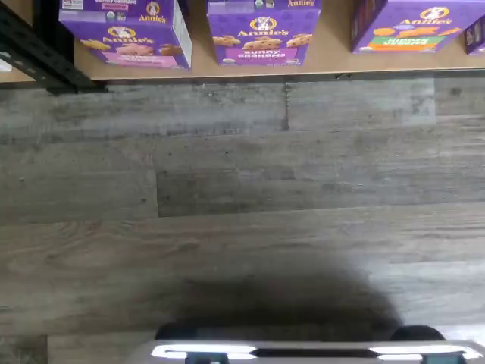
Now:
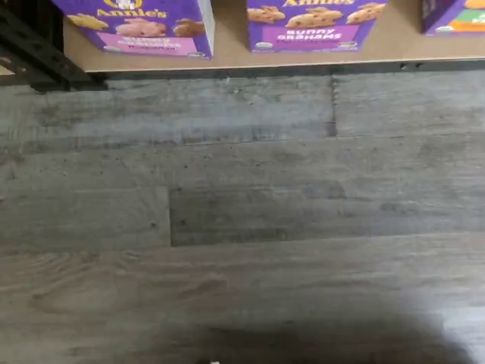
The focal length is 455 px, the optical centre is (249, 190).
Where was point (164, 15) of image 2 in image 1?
[152, 41]
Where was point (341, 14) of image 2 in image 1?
[281, 41]
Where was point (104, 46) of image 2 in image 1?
[107, 61]
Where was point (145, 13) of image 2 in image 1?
[137, 40]
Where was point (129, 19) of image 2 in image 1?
[126, 43]
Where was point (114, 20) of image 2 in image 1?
[115, 44]
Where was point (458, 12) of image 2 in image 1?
[371, 38]
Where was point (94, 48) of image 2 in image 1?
[98, 61]
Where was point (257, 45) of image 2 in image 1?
[223, 60]
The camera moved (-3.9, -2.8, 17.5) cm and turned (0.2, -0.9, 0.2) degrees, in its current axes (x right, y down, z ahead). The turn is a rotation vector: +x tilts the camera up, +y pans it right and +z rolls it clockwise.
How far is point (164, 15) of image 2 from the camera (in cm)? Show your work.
Match in image 1: (152, 41)
Lens distortion: small
Corrected for the turn = (152, 41) rotated by (-0.2, 0.9, -0.2) degrees = (159, 44)
Shift in y = 44 - 15 = 29 px
Pixels from centre = 44 - 190 = -146 px
Depth = (focal length * move down - pixels from centre * move ahead) / shift = (455 * (-2.8) - (-146) * 17.5) / 29 = (-1274 - (-2555)) / 29 = 1281 / 29 = 44.2 cm
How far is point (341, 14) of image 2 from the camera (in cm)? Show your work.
Match in image 1: (281, 41)
Lens distortion: small
Corrected for the turn = (281, 41) rotated by (-0.2, 0.9, -0.2) degrees = (288, 42)
Shift in x = 288 - 341 = -53 px
Pixels from centre = 288 - 249 = 39 px
Depth = (focal length * move right - pixels from centre * move ahead) / shift = (455 * (-3.9) - 39 * 17.5) / (-53) = (-1774.5 - 682.5) / (-53) = -2457 / (-53) = 46.4 cm
